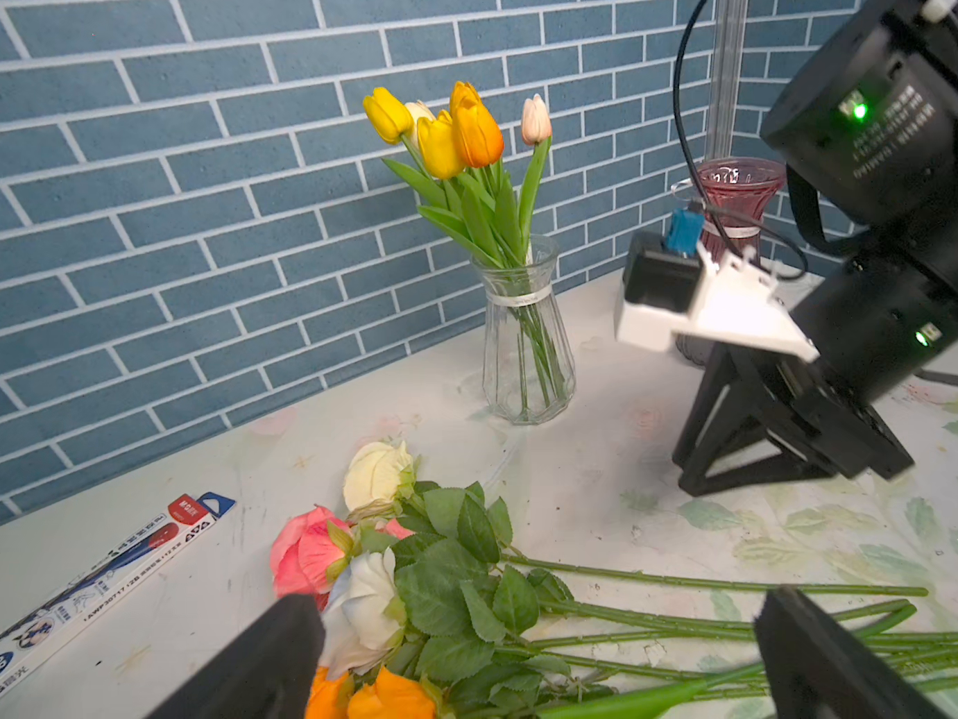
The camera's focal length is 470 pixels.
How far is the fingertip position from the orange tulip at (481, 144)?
about 31.2 centimetres
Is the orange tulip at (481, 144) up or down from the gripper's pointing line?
up
